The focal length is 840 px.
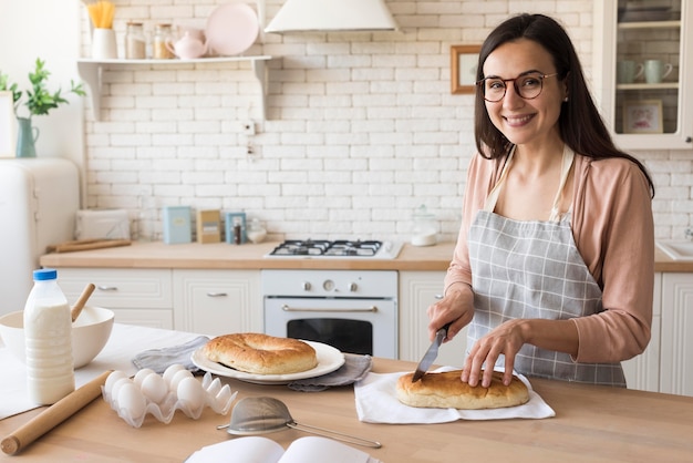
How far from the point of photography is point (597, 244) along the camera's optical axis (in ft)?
6.74

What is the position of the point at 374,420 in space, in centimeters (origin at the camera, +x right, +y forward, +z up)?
(6, 168, -38)

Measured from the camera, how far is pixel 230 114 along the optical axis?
4531 mm

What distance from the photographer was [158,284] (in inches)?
160

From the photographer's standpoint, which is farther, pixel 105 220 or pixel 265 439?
pixel 105 220

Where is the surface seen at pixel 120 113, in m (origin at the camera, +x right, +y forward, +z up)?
(-1.24, 4.61, 0.65)

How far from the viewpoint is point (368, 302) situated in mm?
3895

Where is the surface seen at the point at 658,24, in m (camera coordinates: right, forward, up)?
(1.45, 3.91, 0.96)

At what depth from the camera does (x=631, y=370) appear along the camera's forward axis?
383 centimetres

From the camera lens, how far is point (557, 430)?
163cm

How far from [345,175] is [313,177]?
0.57ft

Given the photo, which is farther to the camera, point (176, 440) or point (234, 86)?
point (234, 86)

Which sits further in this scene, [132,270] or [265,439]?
[132,270]

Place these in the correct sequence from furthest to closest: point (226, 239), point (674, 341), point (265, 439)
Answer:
point (226, 239)
point (674, 341)
point (265, 439)

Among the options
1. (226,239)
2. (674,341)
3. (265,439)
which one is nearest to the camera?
(265,439)

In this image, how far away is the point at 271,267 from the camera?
3.93 meters

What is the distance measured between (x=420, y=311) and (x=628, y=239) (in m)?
1.93

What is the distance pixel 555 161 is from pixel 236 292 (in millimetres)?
2136

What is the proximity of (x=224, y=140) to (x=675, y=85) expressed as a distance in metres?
2.30

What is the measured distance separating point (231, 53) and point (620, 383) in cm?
289

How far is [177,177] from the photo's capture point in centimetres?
462

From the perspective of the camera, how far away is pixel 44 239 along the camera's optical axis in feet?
13.8

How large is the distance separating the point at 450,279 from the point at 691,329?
1.91 metres
